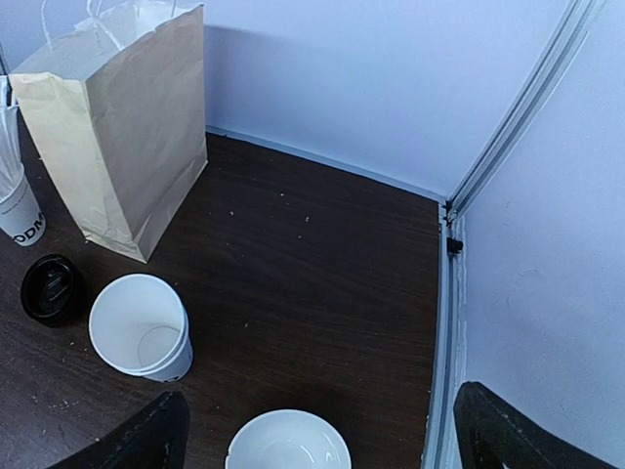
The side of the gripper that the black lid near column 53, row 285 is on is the left.
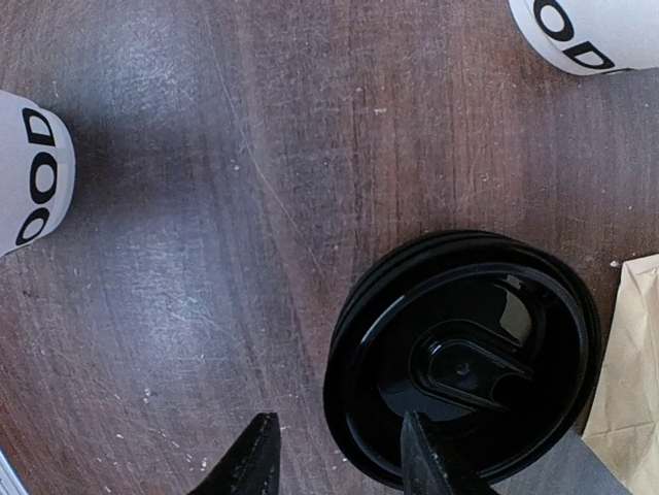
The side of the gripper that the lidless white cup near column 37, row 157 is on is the left.
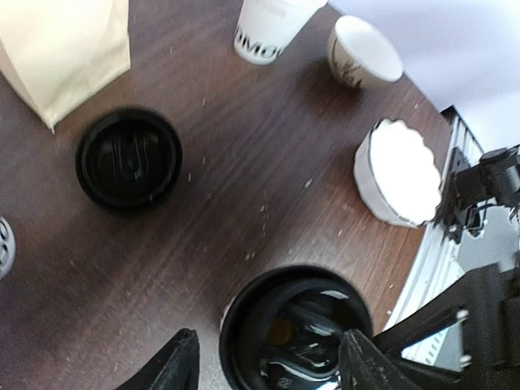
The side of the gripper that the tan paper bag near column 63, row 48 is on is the left.
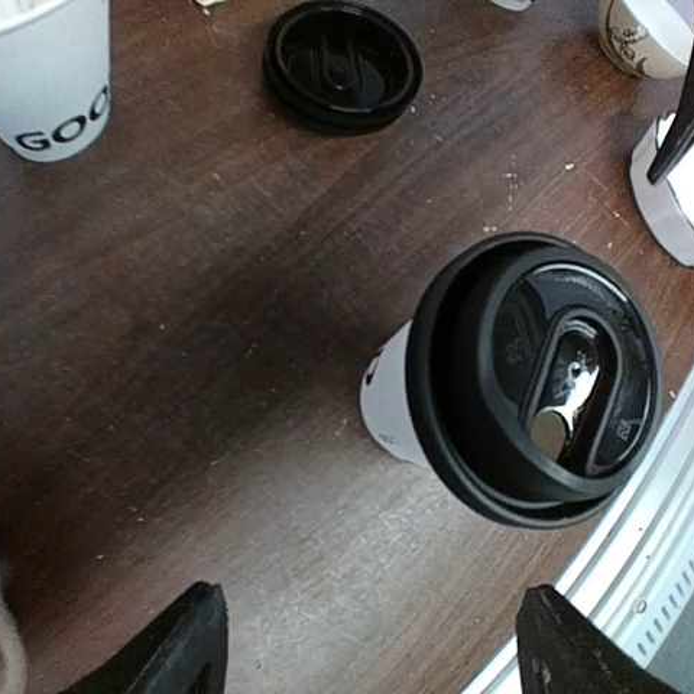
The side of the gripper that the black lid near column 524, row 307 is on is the right.
